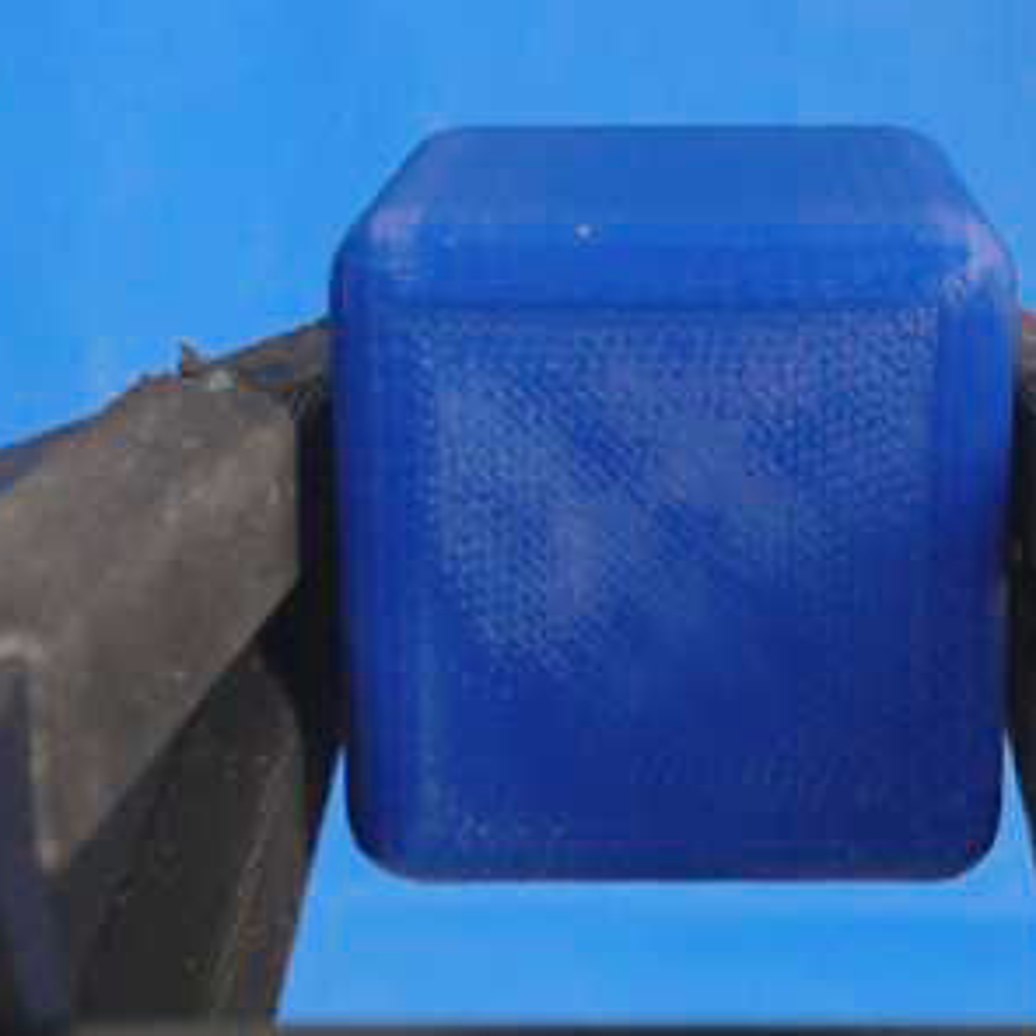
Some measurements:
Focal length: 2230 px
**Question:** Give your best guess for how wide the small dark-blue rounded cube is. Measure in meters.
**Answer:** It measures about 0.039 m.

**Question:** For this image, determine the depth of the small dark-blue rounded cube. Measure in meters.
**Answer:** Around 0.128 m.

